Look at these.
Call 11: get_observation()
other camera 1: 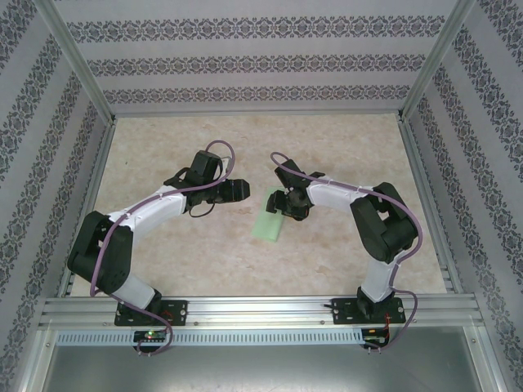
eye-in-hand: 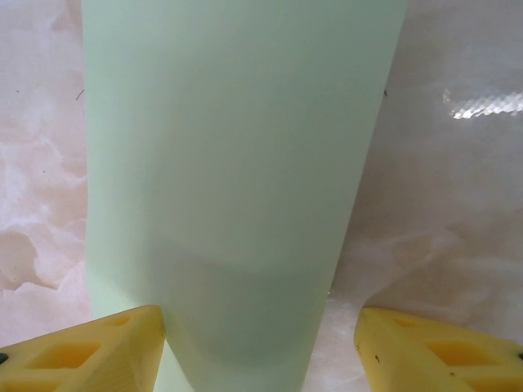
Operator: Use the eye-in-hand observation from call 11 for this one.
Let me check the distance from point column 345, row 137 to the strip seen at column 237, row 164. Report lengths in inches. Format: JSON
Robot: {"result_in": 1.1}
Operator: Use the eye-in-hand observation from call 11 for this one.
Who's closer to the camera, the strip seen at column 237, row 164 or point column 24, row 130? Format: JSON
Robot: {"result": "strip seen at column 237, row 164"}
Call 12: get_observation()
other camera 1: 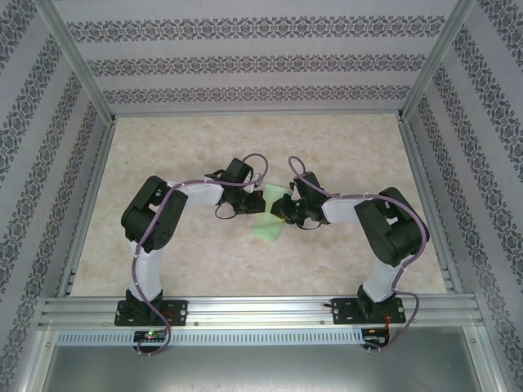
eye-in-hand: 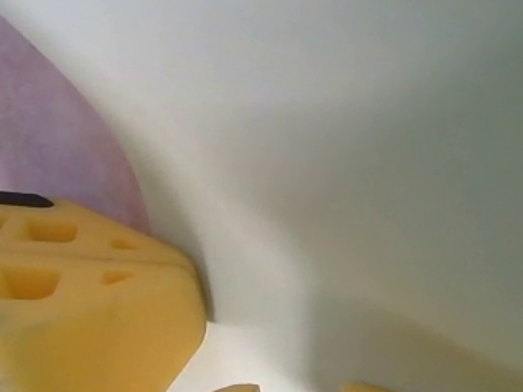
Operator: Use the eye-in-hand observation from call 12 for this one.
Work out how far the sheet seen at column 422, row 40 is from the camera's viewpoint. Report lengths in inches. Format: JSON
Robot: {"result_in": 2.7}
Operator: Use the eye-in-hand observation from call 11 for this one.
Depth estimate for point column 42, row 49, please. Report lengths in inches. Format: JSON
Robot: {"result_in": 3.8}
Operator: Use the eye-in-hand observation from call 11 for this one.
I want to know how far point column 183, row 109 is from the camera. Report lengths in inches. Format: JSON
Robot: {"result_in": 3.3}
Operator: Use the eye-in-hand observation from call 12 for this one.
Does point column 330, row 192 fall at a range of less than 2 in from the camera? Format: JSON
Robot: {"result": false}
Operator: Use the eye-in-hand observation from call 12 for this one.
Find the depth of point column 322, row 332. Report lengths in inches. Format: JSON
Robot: {"result_in": 3.7}
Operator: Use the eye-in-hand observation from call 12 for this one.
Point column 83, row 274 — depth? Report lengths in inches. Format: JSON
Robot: {"result_in": 3.9}
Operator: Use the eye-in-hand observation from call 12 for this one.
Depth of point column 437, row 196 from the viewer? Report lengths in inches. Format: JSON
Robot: {"result_in": 2.9}
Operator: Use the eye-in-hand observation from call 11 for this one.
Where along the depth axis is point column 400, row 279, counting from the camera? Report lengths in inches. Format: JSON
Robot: {"result_in": 3.3}
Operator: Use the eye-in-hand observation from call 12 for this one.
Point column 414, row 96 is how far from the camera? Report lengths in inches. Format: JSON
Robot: {"result_in": 2.8}
